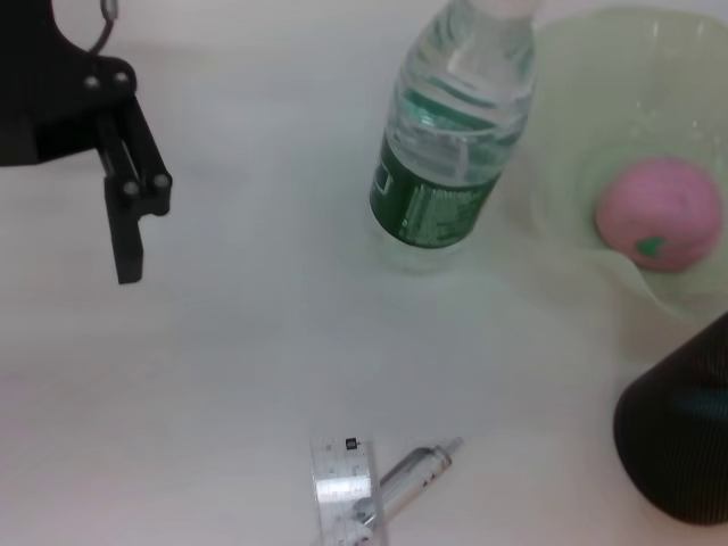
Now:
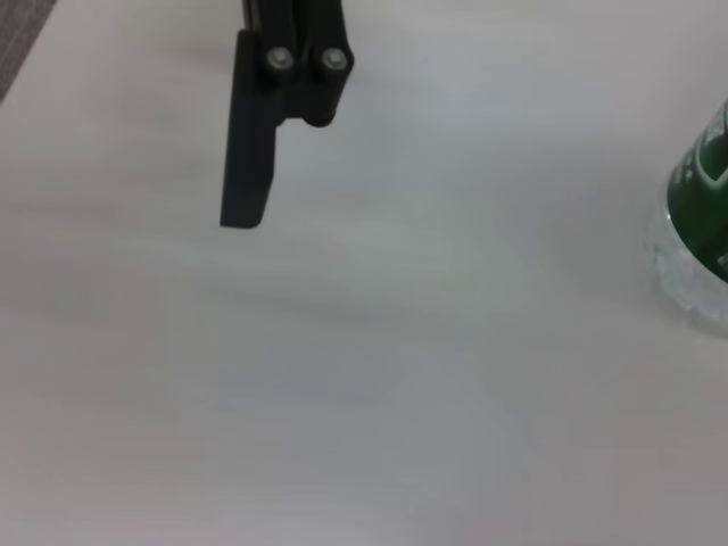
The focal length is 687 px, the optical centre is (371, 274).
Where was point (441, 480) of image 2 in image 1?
[271, 397]
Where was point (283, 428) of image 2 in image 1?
[166, 392]
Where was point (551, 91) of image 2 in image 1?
[298, 140]
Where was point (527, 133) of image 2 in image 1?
[287, 172]
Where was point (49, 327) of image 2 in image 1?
out of view
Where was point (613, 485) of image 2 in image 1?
[370, 374]
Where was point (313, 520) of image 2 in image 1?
[197, 439]
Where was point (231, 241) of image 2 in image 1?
[102, 285]
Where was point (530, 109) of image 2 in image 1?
[287, 155]
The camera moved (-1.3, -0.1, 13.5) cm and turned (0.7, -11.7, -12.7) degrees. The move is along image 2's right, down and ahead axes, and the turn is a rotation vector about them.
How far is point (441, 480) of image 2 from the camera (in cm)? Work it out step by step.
Same point in image 1: (271, 397)
Lens distortion: small
Corrected for the turn = (271, 397) rotated by (-0.7, 11.7, 12.7) degrees = (386, 395)
Disparity in y = 395 − 480 = -85 px
Pixels from centre = 395 − 274 = 121 px
Depth = (focal length × move down − pixels from centre × move ahead) ÷ disparity = (687 × (-0.1) − 121 × 13.5) ÷ (-85) = (-68.7 − 1633.5) ÷ (-85) = -1702.2 ÷ (-85) = 20.0 cm
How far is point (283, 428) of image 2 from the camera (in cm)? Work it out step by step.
Same point in image 1: (166, 392)
Lens distortion: small
Corrected for the turn = (166, 392) rotated by (-0.7, 11.7, 12.7) degrees = (290, 365)
Disparity in y = 365 − 428 = -63 px
Pixels from centre = 365 − 274 = 91 px
Depth = (focal length × move down − pixels from centre × move ahead) ÷ disparity = (687 × (-0.1) − 91 × 13.5) ÷ (-63) = (-68.7 − 1228.5) ÷ (-63) = -1297.2 ÷ (-63) = 20.6 cm
